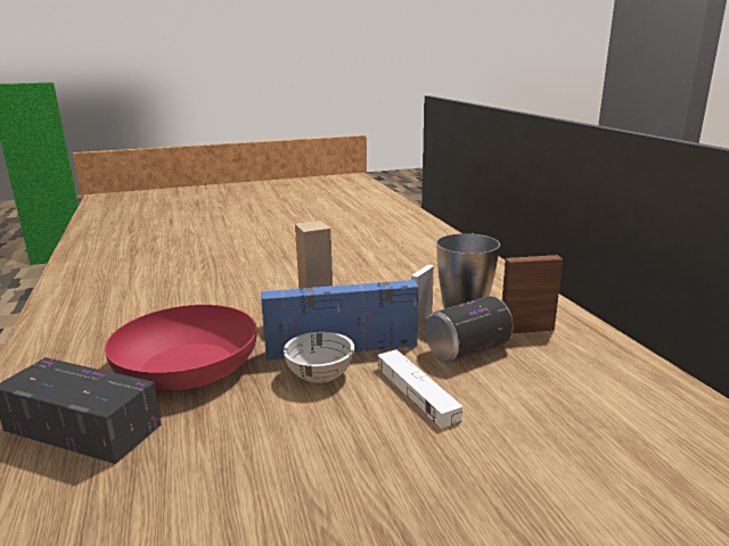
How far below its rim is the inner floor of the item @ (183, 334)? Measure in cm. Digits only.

4.9

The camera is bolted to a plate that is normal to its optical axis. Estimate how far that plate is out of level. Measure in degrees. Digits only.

69

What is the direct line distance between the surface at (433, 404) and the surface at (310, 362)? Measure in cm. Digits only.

20.4

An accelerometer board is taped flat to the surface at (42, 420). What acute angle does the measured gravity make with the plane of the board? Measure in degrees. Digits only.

0

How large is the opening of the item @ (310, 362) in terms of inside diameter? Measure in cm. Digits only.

8.7

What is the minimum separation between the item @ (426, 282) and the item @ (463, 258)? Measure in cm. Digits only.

0.8

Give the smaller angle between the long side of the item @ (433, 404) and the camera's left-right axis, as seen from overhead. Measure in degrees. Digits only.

63

